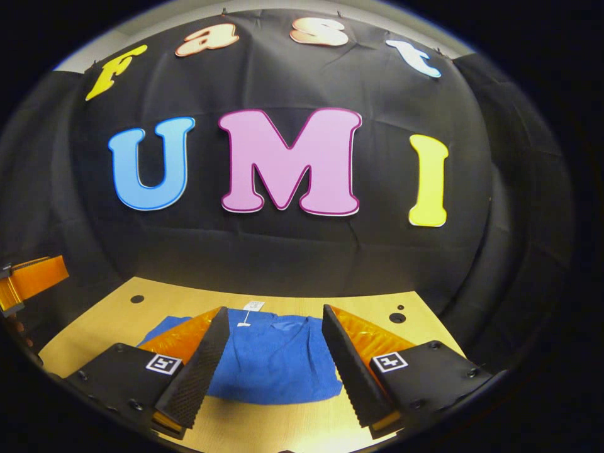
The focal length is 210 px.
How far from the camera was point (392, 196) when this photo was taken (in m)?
0.510

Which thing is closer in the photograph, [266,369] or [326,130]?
[266,369]

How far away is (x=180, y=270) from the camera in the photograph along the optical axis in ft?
1.993

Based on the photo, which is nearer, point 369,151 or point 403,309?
point 369,151

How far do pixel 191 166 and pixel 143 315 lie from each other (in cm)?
55.0

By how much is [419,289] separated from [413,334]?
0.266 metres

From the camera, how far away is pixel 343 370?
84 millimetres

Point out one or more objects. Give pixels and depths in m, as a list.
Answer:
- pale wooden table (370, 302): 0.606 m

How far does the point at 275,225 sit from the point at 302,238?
0.283 feet

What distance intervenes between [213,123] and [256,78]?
197mm

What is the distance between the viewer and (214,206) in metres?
0.525

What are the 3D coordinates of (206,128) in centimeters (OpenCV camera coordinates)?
(-25.3, -31.5, 45.3)

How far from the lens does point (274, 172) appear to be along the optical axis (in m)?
0.492

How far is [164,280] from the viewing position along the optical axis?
0.628 meters

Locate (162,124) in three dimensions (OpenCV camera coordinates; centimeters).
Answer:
(-40.4, -35.9, 42.7)

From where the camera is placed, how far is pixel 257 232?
0.554 m

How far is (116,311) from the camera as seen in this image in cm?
39.8

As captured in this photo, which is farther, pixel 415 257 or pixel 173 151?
pixel 415 257
